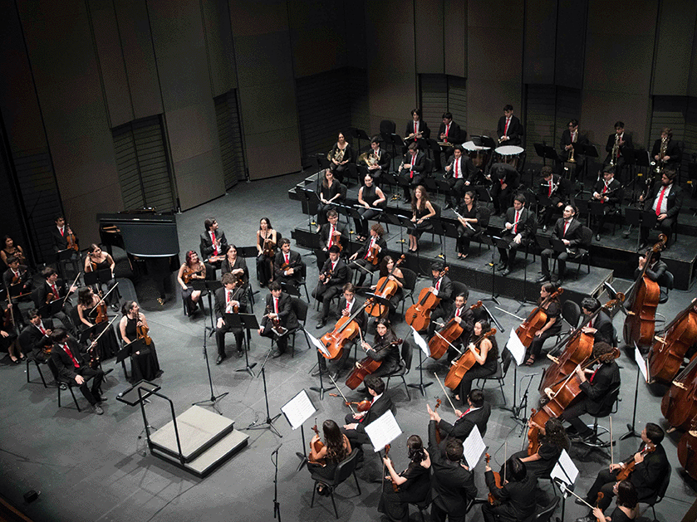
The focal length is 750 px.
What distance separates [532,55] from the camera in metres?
16.7

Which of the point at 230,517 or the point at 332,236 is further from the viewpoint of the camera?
the point at 332,236

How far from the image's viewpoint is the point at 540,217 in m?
14.3

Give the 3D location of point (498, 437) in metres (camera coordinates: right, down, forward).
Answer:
(1.95, 2.29, 9.69)

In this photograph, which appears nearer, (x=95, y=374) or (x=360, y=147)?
(x=95, y=374)

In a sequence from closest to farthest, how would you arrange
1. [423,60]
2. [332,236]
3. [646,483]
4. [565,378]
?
[646,483] → [565,378] → [332,236] → [423,60]

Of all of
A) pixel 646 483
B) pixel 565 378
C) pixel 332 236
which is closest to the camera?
pixel 646 483

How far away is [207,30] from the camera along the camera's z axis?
56.9 ft

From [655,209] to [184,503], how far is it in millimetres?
9333

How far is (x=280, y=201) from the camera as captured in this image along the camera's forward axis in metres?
18.2

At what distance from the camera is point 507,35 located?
16.9 m

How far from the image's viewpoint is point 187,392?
11.1 m

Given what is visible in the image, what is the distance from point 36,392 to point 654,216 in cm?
1033

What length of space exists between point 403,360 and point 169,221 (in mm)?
5146

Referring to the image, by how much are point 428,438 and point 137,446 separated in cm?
391

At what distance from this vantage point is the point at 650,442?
759 cm

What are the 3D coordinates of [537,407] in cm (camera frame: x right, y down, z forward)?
(244, 190, 966)

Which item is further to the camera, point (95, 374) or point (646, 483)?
point (95, 374)

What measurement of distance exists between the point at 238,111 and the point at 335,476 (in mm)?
12594

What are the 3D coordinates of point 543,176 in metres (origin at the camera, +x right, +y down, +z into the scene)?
(3.60, -1.56, 13.80)

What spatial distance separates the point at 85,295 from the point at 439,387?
18.7 feet

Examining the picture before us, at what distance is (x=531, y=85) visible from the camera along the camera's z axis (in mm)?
17187

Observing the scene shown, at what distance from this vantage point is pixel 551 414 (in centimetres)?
898
